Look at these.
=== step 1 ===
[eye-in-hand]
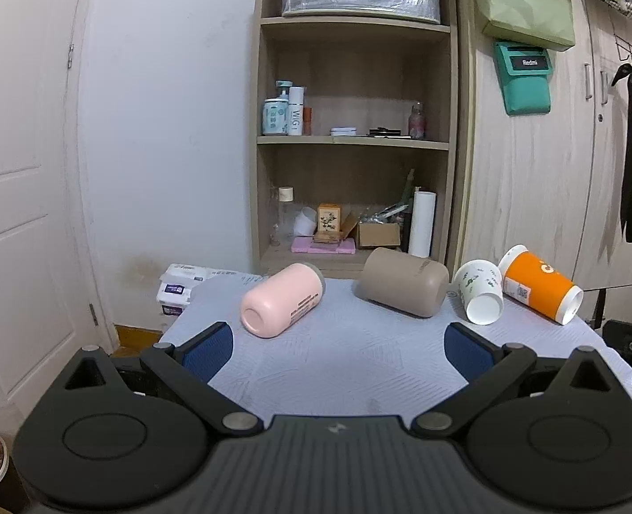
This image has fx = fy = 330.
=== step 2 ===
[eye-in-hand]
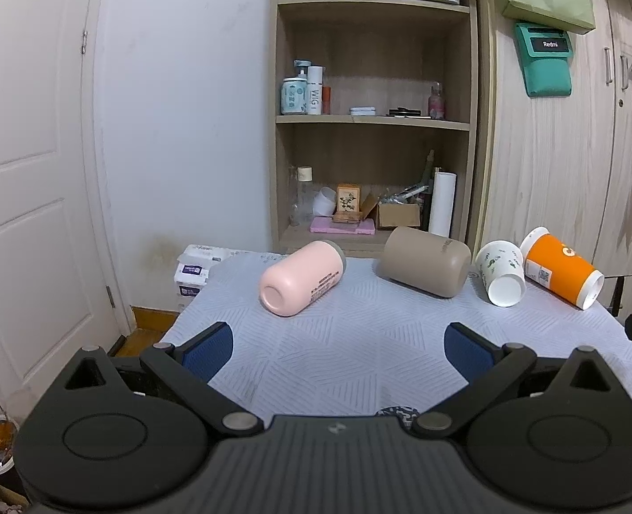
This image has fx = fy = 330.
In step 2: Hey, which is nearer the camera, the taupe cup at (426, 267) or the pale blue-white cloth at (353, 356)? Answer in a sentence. It looks like the pale blue-white cloth is nearer.
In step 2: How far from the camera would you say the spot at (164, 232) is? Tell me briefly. 1254 mm or so.
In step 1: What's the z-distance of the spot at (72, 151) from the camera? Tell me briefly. About 1010 mm from the camera.
